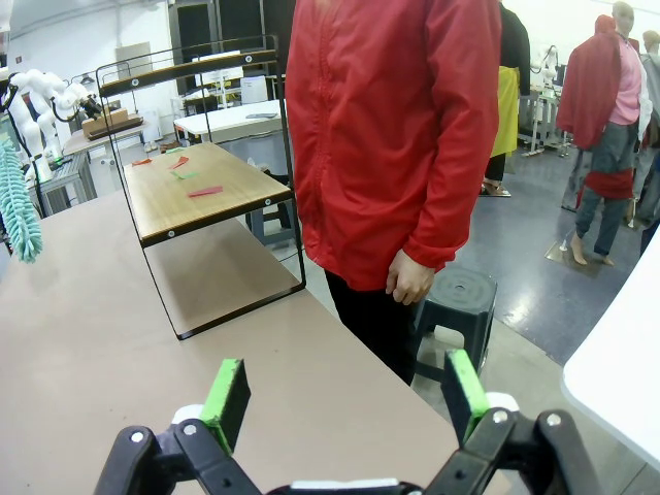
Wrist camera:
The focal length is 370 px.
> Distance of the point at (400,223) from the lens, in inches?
Around 24.4 inches.
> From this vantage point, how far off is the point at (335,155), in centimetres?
Around 61.7 centimetres.
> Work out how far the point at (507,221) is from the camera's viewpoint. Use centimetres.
Around 255.8 centimetres.
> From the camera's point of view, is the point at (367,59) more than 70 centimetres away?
No.
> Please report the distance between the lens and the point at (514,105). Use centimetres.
Around 255.7 centimetres.
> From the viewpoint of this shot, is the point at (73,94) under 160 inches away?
Yes.
